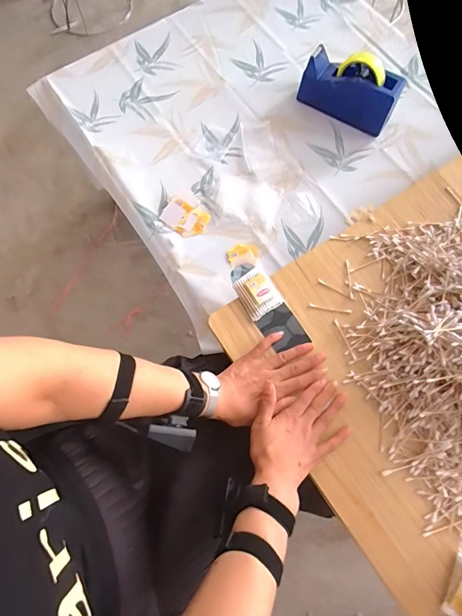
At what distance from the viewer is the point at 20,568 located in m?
0.21

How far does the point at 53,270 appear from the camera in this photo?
123.5 centimetres

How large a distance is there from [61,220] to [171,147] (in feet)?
2.23

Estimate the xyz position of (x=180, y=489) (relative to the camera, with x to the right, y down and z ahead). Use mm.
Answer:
(-68, 245, 480)

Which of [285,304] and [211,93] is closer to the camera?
[285,304]

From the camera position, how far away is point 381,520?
0.50 meters

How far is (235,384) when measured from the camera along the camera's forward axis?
518 mm

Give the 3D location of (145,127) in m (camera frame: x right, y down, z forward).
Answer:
(-0.190, -0.400, 0.791)

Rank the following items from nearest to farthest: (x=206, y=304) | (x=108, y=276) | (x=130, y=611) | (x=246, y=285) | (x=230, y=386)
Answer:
(x=130, y=611) → (x=230, y=386) → (x=246, y=285) → (x=206, y=304) → (x=108, y=276)

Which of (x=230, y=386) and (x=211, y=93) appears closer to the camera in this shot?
(x=230, y=386)

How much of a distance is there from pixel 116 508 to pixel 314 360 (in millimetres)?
337

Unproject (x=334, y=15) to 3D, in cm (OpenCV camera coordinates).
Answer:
(26.3, -74.2, 90.4)

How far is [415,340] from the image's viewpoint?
543 millimetres

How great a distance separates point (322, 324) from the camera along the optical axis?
593mm

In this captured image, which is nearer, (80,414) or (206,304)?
(80,414)

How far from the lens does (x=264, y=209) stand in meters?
0.72

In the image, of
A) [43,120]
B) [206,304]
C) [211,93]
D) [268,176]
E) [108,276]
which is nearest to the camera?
[206,304]

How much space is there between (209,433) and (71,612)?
0.925 ft

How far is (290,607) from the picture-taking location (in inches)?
37.20

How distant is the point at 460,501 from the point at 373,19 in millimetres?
1077

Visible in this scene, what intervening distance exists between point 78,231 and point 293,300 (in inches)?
36.43

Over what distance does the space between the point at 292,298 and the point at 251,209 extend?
22.5cm

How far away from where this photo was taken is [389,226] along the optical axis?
64.4 centimetres
